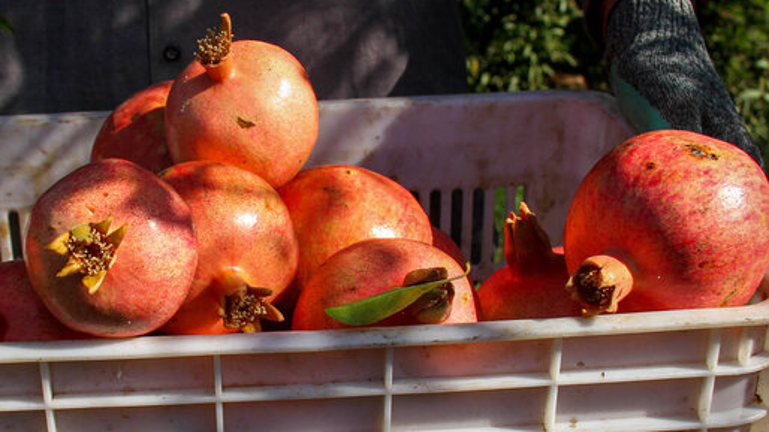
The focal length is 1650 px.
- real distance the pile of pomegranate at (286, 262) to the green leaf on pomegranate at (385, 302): 4.3 inches
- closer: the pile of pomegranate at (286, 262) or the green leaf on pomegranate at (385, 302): the green leaf on pomegranate
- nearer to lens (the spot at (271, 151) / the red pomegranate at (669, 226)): the red pomegranate at (669, 226)
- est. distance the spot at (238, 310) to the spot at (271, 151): 5.6 inches
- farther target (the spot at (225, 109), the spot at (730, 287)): the spot at (225, 109)
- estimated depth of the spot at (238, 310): 28.4 inches
